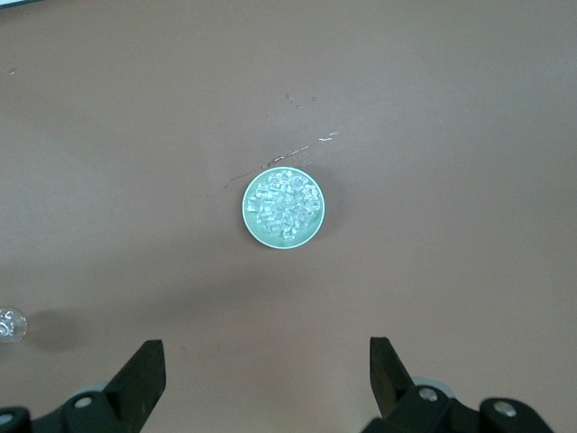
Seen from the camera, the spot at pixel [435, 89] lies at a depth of 0.598 metres.
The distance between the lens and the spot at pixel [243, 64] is 0.592 metres.
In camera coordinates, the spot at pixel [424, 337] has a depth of 0.654 metres.
